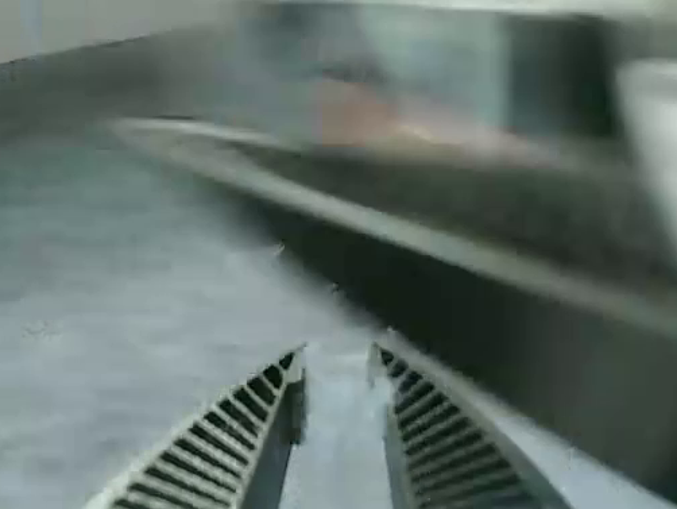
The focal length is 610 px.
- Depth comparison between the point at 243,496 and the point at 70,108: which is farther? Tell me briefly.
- The point at 70,108 is further.
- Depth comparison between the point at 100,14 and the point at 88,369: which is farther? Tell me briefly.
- The point at 100,14 is further.
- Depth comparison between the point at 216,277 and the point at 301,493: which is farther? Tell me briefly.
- The point at 216,277 is further.
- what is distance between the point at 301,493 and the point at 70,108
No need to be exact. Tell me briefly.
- Just about 32cm.
